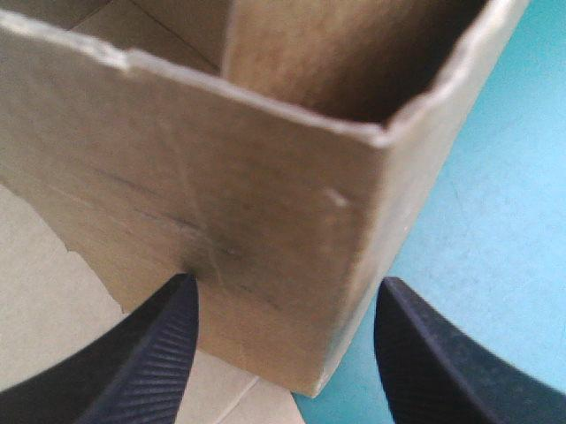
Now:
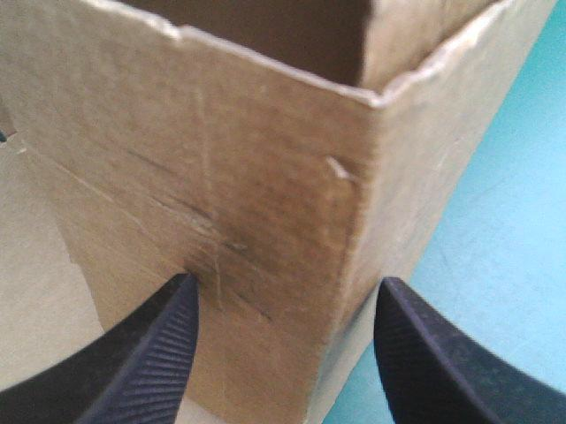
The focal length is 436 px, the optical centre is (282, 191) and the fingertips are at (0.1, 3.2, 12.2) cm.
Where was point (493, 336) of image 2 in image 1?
[501, 272]
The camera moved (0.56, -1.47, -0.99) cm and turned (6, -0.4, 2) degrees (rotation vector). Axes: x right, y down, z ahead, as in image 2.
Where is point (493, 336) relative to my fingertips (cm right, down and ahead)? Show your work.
Match in image 1: (501, 272)
Lens distortion: small
Without the rotation = (501, 272) rotated by (-6, 0.4, -2) degrees = (514, 313)
Parallax in y = 313 - 336 = -23 px
Pixels from centre = 313 - 191 = 122 px
Depth = (focal length * move down - pixels from centre * move ahead) / parallax = (436 * (-1.47) - 122 * (-0.99)) / (-23) = (-640.92 - (-120.78)) / (-23) = -520.14 / (-23) = 22.6 cm
Right of the camera ≈ 10.8 cm
Down from the camera ≈ 7.4 cm
Offset = (right, down, depth) - fingertips = (10.8, 7.4, 22.6) - (0.1, 3.2, 12.2) = (10.7, 4.2, 10.4) cm
Between the fingers? no
